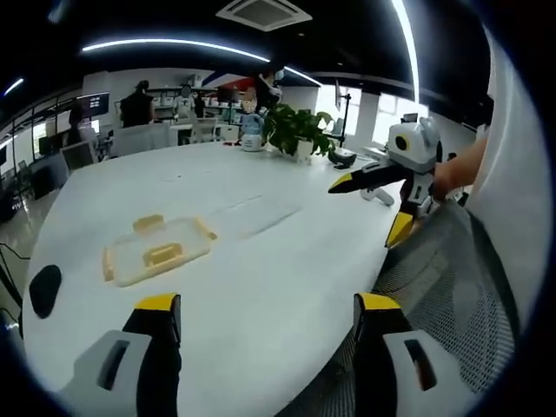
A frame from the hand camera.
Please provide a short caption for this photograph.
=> Robotic grippers at a white table in an office
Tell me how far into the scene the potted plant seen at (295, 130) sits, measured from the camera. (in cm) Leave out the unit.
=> 77.9
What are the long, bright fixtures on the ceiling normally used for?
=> Lighting the room
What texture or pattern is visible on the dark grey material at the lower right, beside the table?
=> It has a fine, mesh-like pattern.
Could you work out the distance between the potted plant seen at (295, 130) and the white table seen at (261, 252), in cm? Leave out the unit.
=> 65.8
